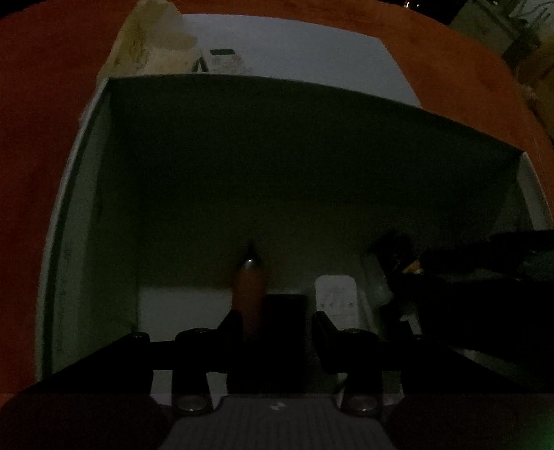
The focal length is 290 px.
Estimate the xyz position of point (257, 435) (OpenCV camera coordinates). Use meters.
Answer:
(-0.004, 0.042, 0.047)

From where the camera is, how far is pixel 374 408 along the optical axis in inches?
2.16

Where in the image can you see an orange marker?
(248,286)

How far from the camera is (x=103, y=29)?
1.383 feet

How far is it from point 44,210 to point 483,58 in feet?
4.14

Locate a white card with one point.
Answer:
(179, 306)

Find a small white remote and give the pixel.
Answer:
[337,295]

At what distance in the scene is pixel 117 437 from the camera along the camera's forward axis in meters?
0.04

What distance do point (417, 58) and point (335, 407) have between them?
75.5 centimetres

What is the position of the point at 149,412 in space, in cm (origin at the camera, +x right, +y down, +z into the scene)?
(-2.9, 4.2, 5.2)

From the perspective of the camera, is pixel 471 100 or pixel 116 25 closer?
pixel 116 25

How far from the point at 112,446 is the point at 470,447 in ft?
0.25

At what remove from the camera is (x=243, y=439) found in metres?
0.05

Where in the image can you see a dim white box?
[85,197]

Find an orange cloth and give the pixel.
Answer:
[27,135]

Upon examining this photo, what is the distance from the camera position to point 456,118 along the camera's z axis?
497 millimetres

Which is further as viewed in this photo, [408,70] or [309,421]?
[408,70]

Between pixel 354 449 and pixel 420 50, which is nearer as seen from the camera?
pixel 354 449

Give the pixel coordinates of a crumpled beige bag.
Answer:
(148,45)

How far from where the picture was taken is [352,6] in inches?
23.75

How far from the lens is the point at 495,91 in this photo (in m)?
0.63

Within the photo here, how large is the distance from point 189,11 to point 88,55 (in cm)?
23.4

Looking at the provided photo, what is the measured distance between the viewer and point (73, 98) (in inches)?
13.27
